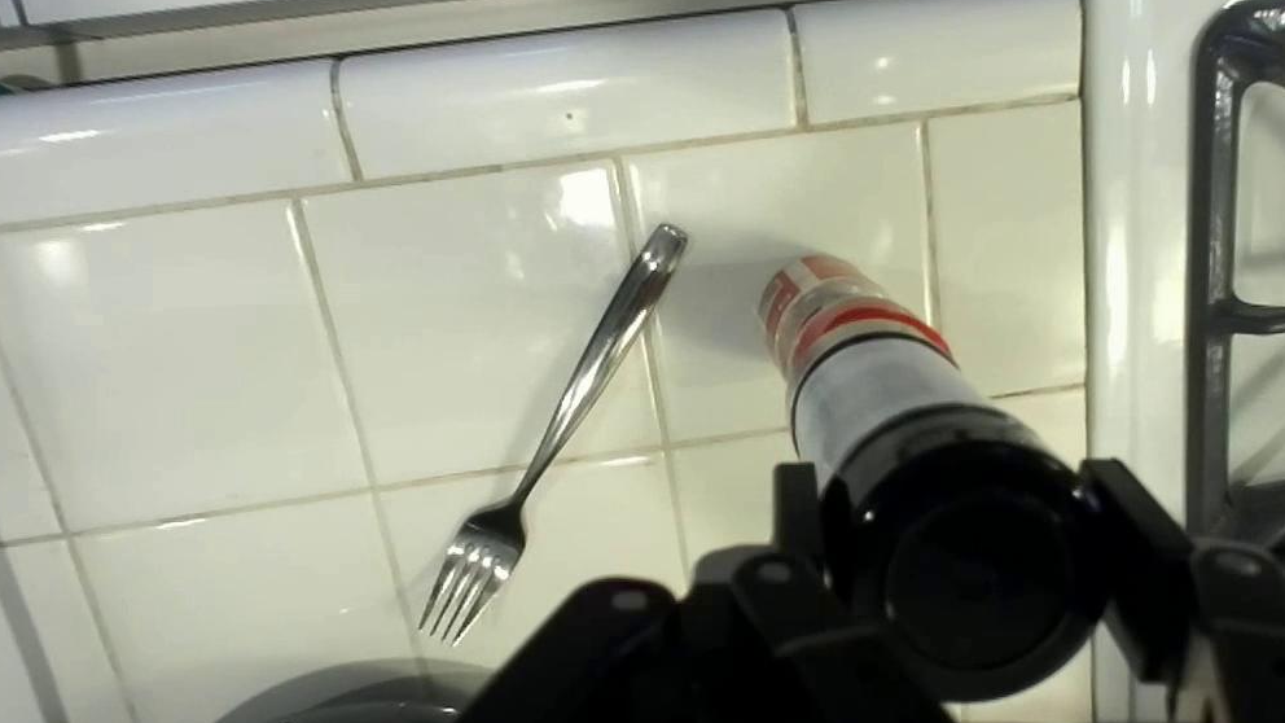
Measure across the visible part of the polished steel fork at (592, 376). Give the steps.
Physical size ≈ 18.4 cm
Edge pixels: (431, 635), (683, 232)
Size in the image = √((683 − 431)² + (635 − 232)²) = 475 px
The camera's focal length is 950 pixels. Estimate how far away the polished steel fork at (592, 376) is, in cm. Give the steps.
Distance from the camera = focal length × physical size / size in the image = 950 × 18.4 / 475 = 36.8 cm
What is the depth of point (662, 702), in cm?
11.4
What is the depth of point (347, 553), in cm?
36.6
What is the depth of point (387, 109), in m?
0.323
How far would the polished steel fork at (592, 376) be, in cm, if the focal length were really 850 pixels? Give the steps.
Distance from the camera = focal length × physical size / size in the image = 850 × 18.4 / 475 = 32.9 cm
